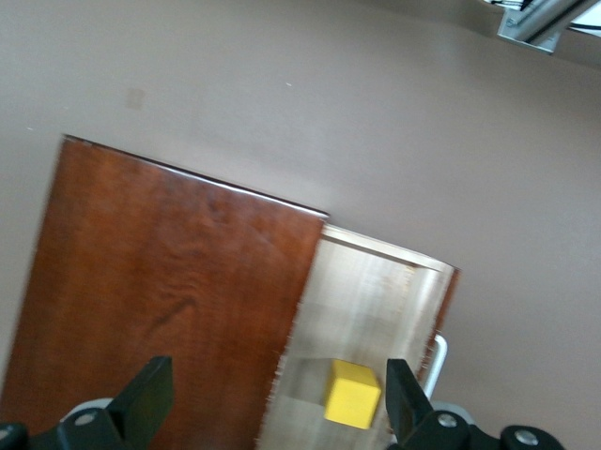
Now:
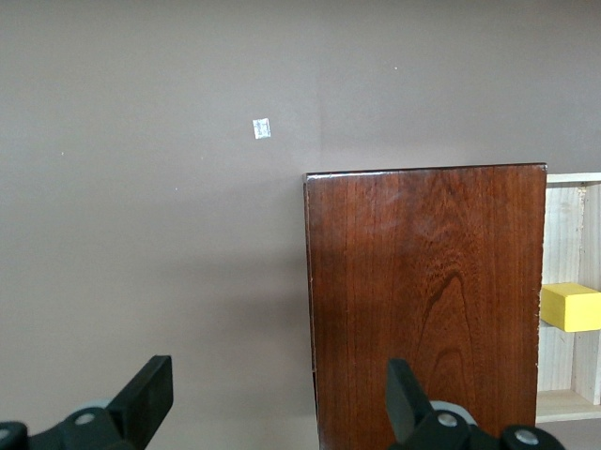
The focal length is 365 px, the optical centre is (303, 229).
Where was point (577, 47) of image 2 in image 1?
[484, 129]
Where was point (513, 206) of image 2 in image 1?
[276, 249]
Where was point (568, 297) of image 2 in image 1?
[339, 380]
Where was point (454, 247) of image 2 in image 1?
[199, 271]
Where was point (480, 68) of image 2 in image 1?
[376, 115]
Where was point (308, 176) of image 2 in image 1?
[66, 138]
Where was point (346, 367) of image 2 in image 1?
[43, 361]
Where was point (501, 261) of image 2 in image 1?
[248, 306]
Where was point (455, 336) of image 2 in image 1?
[174, 371]
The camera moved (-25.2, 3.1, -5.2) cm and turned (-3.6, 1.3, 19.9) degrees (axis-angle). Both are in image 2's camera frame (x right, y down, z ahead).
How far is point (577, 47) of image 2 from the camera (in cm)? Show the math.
Same point in image 1: (484, 129)
Lens distortion: small
Corrected for the turn = (484, 129) rotated by (3.6, -1.3, -19.9) degrees = (429, 50)
Disparity in x = 429 - 577 = -148 px
Pixels from centre = 429 - 303 = 126 px
Depth = (focal length × move right - pixels from centre × move ahead) / disparity = (365 × (-25.2) - 126 × (-5.2)) / (-148) = (-9198 - (-655.2)) / (-148) = -8542.8 / (-148) = 57.7 cm
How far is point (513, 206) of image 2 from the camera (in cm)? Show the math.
Same point in image 1: (276, 249)
Lens distortion: small
Corrected for the turn = (276, 249) rotated by (3.6, -1.3, -19.9) degrees = (272, 236)
Disparity in x = 272 - 513 = -241 px
Pixels from centre = 272 - 303 = -31 px
Depth = (focal length × move right - pixels from centre × move ahead) / disparity = (365 × (-25.2) - (-31) × (-5.2)) / (-241) = (-9198 - 161.2) / (-241) = -9359.2 / (-241) = 38.8 cm
